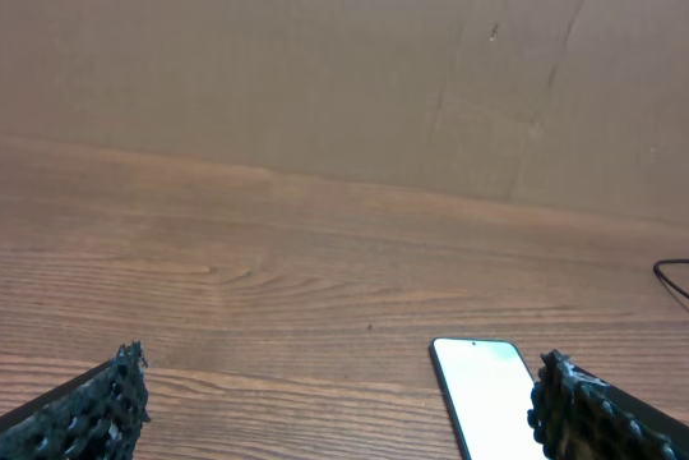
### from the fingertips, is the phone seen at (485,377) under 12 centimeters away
No

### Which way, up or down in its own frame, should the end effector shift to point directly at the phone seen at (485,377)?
Down

